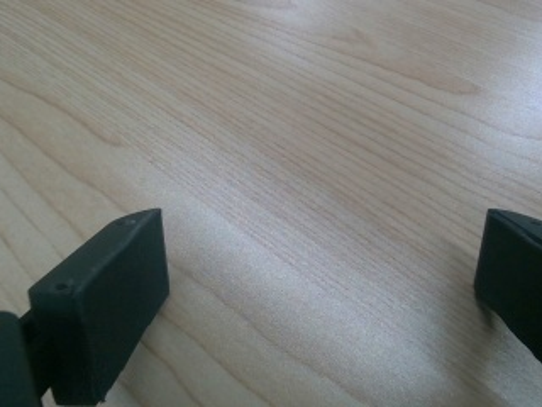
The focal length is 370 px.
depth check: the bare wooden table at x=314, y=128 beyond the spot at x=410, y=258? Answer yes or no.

yes

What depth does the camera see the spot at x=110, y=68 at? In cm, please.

The spot at x=110, y=68 sits about 14.3cm away.

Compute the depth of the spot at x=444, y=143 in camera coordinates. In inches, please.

4.7in or so.

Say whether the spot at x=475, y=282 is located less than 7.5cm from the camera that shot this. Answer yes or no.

no

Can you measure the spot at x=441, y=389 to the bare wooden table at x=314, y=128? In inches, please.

Best guess: 3.3in.

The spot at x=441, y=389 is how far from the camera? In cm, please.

8.6cm from the camera.

